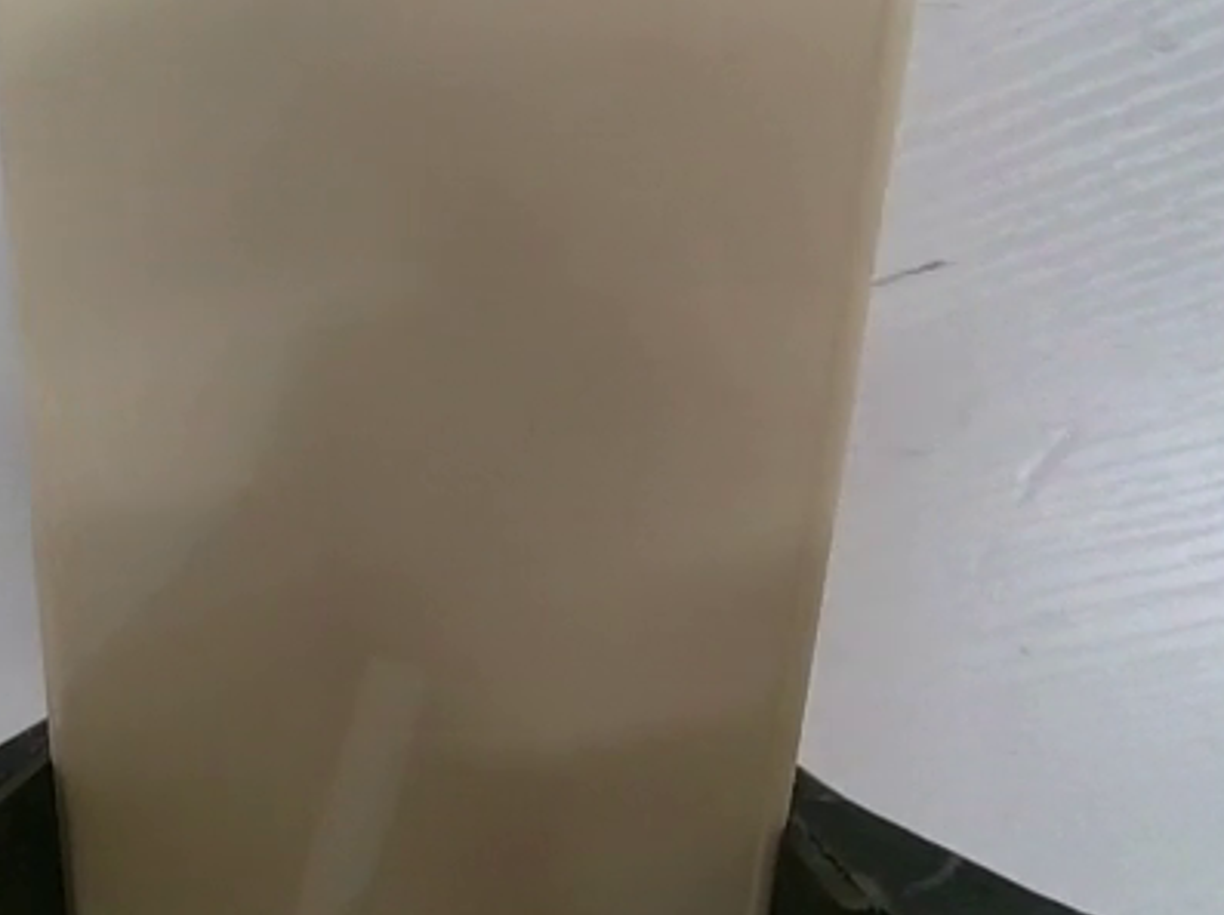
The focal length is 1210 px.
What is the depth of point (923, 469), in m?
0.168
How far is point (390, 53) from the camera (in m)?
0.086
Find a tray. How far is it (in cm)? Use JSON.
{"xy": [427, 460], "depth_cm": 9.6}
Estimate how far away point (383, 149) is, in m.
0.088
